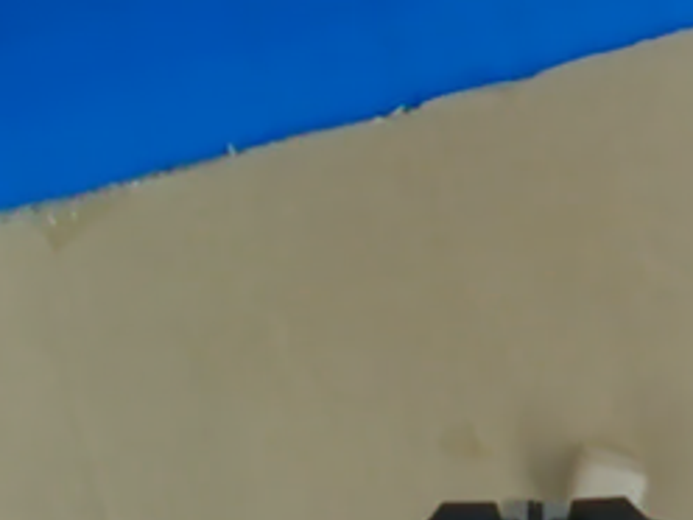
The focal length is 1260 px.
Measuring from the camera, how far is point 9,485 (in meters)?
0.42

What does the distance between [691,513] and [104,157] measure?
21.2 cm

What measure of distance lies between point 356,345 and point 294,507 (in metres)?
0.05

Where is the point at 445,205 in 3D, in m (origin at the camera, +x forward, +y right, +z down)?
(0.389, 0.030, -0.017)

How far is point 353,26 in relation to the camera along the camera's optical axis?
391mm

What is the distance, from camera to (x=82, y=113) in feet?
1.33

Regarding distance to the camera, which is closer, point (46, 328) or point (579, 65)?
point (579, 65)

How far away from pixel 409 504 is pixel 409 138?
0.373 feet

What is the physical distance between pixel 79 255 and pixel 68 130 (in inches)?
1.53

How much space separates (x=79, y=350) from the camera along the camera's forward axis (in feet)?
1.35

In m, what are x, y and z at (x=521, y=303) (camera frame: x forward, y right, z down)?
(0.387, 0.053, 0.014)

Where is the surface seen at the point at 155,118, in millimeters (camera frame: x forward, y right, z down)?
(403, -58, -44)

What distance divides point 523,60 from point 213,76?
9.6 centimetres

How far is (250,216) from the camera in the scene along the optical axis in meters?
0.40

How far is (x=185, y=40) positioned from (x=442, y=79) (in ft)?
0.26

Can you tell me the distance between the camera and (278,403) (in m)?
0.40

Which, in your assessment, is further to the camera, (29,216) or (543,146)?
(29,216)

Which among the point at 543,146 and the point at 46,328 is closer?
the point at 543,146

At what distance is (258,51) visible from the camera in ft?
1.30

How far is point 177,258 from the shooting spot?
40.3cm

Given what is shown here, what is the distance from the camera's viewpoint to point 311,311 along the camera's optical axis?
39.8cm
